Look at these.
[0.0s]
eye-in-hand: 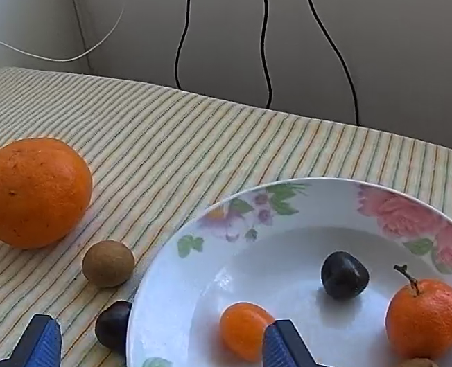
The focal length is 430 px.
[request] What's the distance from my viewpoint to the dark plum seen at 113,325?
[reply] 18.2 cm
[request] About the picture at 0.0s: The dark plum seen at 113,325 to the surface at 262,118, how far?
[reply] 21.3 cm
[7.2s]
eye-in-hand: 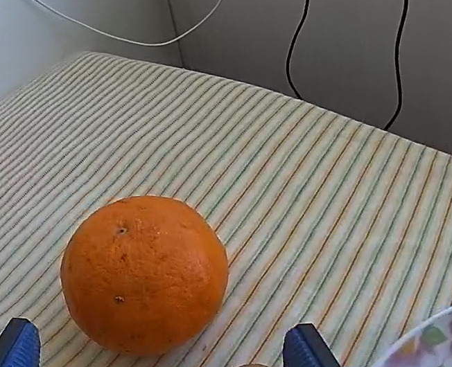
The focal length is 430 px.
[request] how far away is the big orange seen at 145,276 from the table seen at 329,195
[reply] 12.8 cm
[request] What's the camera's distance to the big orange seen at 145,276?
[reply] 15.3 cm
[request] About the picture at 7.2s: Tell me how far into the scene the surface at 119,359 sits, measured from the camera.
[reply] 18.1 cm
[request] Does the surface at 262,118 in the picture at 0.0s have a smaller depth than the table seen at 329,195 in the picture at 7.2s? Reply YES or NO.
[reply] NO
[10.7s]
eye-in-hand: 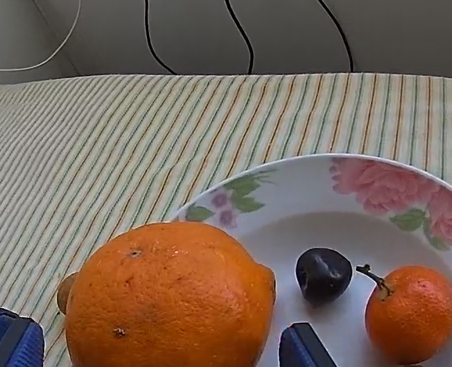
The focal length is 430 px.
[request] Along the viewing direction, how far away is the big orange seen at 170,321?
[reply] 11.2 cm
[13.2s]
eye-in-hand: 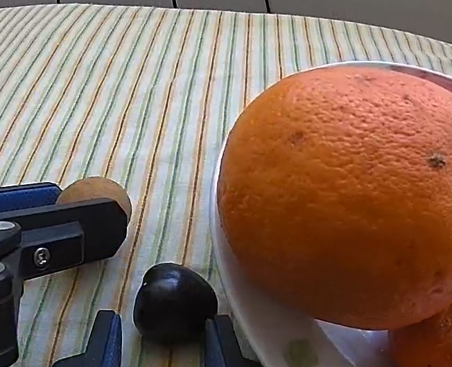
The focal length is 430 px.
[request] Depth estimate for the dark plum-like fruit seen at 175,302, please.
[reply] 11.5 cm
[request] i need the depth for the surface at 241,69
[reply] 22.7 cm
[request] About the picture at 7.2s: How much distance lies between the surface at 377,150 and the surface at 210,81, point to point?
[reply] 14.6 cm
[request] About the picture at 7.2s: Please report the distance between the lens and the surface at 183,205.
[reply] 18.2 cm
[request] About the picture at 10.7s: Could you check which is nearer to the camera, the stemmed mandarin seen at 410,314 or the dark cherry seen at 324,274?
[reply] the stemmed mandarin
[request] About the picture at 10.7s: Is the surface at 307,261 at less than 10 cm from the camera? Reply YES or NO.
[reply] NO
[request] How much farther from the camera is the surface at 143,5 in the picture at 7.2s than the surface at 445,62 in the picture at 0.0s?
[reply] 9.7 cm
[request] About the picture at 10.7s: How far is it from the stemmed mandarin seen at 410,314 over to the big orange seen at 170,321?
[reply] 8.4 cm
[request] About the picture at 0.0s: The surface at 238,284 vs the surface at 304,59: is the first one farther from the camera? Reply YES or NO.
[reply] NO
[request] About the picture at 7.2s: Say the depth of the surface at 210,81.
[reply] 34.0 cm
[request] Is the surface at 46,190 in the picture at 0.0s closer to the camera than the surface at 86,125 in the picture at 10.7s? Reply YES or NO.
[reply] YES
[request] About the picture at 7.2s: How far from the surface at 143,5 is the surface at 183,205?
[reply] 40.2 cm
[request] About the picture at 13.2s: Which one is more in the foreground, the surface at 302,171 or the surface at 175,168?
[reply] the surface at 302,171
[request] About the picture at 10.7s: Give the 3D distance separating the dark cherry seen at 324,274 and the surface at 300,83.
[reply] 15.9 cm
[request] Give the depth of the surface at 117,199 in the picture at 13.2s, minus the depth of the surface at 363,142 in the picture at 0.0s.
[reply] -17.6 cm
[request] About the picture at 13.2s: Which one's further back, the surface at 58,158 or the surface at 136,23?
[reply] the surface at 136,23
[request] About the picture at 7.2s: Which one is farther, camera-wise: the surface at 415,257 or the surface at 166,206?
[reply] the surface at 415,257
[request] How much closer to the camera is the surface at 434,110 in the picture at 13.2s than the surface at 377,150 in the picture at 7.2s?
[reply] 18.1 cm
